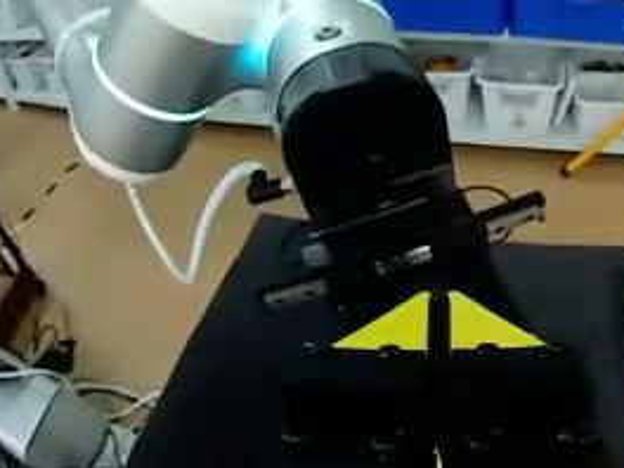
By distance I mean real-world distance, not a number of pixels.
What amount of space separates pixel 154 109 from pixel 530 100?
1.53 m

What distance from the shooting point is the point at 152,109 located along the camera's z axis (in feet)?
1.01

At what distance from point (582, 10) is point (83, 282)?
1.93 m

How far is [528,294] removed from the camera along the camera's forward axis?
0.47 meters

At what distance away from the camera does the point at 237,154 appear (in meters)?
2.11

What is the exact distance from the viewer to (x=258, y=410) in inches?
17.35

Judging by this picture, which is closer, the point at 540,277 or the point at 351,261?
the point at 351,261

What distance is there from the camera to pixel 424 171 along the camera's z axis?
0.654 feet

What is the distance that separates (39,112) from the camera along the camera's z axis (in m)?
2.82

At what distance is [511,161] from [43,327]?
184.6 centimetres

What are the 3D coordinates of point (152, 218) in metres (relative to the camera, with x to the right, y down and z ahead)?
(-0.634, -0.034, 1.914)

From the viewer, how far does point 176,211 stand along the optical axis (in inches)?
75.55

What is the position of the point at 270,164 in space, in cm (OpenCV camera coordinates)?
(-17.0, -27.7, 202.3)

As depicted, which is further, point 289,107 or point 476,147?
point 476,147

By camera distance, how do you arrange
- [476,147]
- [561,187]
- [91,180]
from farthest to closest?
1. [91,180]
2. [476,147]
3. [561,187]

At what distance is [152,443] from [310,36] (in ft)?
1.26

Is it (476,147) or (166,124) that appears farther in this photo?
(476,147)

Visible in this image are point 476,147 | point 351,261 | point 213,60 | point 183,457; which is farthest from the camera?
point 476,147

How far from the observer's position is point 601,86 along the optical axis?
1.55 m

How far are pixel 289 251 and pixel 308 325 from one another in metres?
0.11

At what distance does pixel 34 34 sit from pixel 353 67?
2888mm

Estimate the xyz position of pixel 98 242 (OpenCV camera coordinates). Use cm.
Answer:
(-85.2, 7.3, 185.8)

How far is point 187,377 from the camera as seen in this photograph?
0.48m
